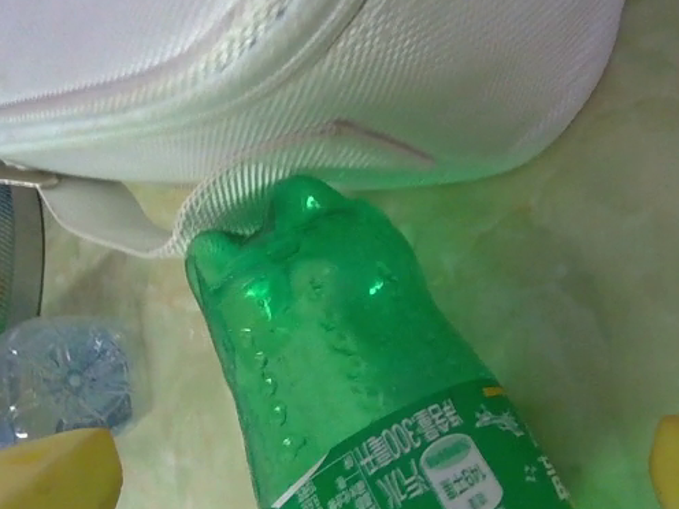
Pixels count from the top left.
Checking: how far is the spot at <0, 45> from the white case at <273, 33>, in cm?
About 10.5 cm.
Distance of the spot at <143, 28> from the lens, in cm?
About 8.4 cm.
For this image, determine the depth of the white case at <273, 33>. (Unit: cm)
About 7.0 cm.
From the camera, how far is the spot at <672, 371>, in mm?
About 111 mm.
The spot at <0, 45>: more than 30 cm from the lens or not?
No.
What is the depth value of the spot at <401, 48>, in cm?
About 8.3 cm.
